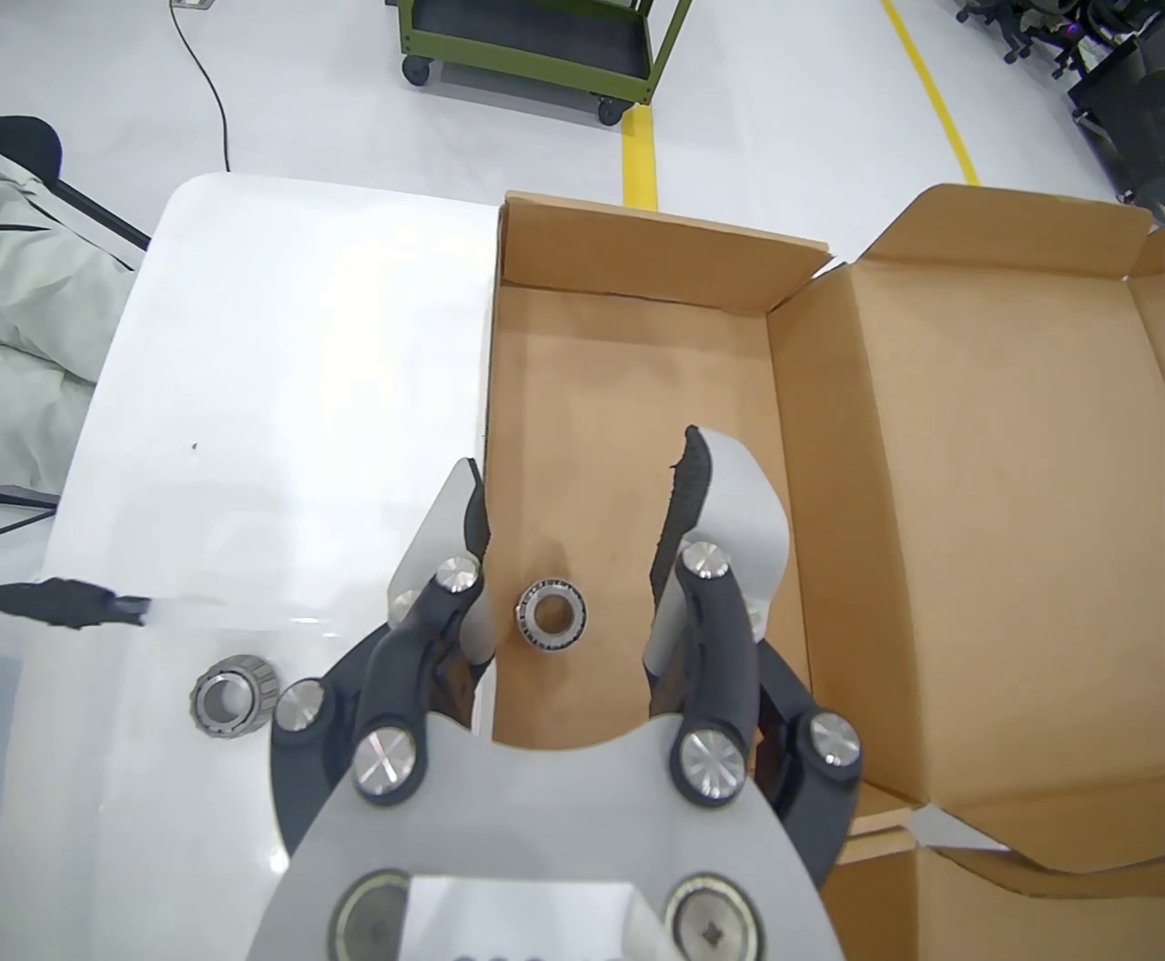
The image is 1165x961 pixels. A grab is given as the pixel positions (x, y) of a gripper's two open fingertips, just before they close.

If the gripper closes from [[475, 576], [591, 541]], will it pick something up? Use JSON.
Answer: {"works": false, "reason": "misses"}

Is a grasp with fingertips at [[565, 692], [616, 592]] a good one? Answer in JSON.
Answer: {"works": false, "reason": "slips"}

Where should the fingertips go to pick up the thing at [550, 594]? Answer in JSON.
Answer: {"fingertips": [[521, 662], [580, 568]]}

